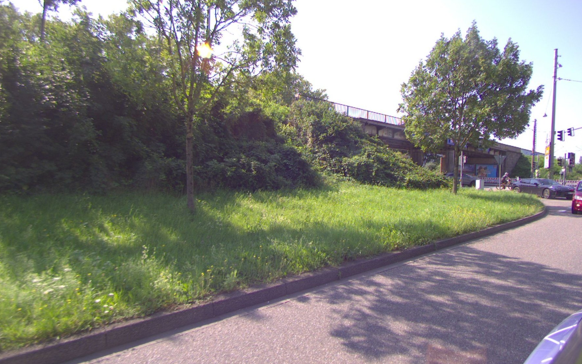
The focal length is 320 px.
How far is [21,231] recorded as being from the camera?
5.40 m

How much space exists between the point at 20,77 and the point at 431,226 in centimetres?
1042

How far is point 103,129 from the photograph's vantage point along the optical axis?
34.6 ft

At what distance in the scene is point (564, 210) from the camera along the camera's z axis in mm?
14279

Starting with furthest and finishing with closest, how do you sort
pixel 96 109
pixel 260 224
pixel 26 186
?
1. pixel 96 109
2. pixel 26 186
3. pixel 260 224

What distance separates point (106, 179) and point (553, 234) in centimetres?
1219

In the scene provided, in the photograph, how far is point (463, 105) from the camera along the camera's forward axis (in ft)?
56.6

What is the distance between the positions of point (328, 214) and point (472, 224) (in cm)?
364

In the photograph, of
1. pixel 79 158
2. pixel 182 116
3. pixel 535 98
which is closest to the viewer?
pixel 79 158

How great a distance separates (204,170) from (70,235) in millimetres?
6107

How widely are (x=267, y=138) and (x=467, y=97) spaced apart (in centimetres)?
1176

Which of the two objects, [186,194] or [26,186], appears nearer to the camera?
[26,186]

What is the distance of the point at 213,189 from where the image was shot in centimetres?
1069

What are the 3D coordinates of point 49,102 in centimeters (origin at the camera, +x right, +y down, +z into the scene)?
(-595, -189, 804)

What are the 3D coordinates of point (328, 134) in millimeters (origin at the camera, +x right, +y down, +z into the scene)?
(2213, -2708, 19242)

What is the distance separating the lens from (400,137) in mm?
38691

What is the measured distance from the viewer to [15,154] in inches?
321

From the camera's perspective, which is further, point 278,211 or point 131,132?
point 131,132

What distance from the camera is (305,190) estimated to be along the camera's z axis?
11894 mm

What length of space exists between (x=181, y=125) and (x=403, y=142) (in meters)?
39.5

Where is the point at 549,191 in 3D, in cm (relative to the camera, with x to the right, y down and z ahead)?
(1867, 63, 2311)

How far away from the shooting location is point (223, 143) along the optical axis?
13.2 meters
